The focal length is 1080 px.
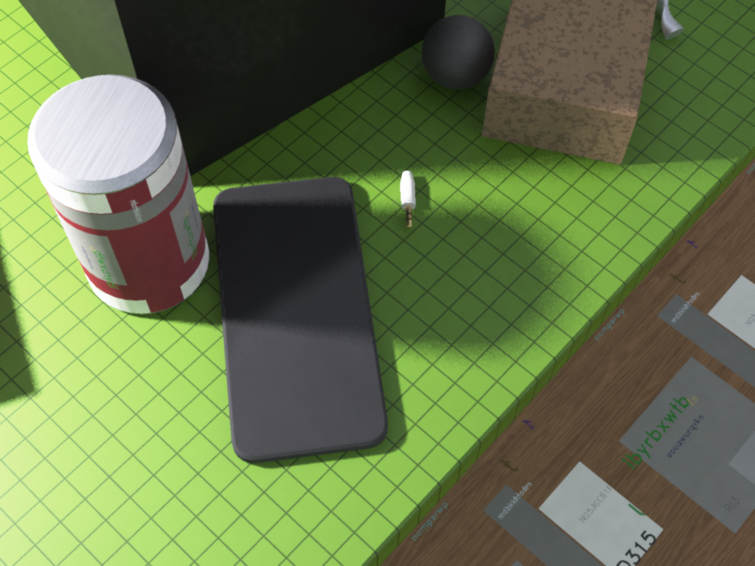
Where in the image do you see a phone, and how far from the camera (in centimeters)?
(296,322), 56.0 centimeters

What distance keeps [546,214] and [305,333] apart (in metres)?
0.154

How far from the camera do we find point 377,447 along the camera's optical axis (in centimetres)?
53.6

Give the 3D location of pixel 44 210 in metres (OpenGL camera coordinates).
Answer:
(-0.186, 0.041, -0.603)

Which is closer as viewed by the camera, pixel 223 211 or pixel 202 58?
pixel 202 58

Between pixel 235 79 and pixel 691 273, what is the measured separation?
0.963m

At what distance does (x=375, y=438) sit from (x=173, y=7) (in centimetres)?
22.8

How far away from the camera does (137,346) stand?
56.2 cm

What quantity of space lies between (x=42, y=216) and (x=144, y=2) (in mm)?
163

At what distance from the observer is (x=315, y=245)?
1.913ft

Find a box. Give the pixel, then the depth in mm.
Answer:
(571,75), 594 mm

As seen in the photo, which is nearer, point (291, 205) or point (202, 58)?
point (202, 58)

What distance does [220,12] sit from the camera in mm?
530

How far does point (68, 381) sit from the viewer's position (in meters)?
0.552

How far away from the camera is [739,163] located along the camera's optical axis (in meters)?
0.625

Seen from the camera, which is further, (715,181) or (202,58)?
(715,181)

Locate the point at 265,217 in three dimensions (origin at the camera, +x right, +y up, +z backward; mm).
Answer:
(-61, 36, -591)

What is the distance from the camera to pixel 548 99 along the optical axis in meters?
0.587

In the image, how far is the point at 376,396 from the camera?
0.541m
